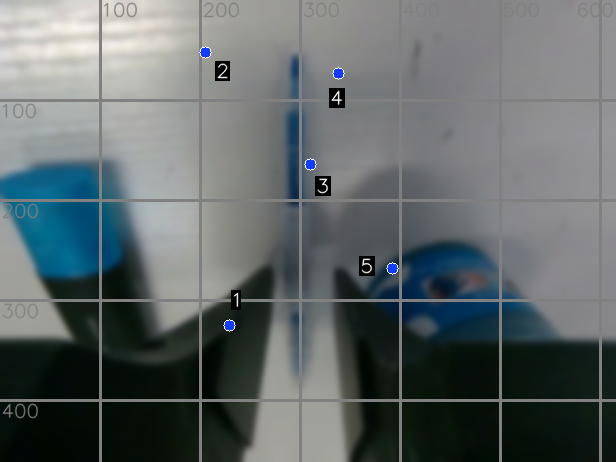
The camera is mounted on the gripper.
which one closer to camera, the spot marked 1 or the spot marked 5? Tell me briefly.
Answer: The spot marked 1.
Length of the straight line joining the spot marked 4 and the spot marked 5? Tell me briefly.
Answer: Estimated: 3.1 in.
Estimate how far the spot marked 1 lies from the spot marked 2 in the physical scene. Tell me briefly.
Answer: Close to 3.0 in.
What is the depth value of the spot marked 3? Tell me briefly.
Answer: Looks like 5.1 in.
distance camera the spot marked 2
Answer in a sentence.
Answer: I'd estimate 4.2 in.
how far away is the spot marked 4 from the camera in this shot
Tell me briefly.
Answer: Estimated at 4.5 in.
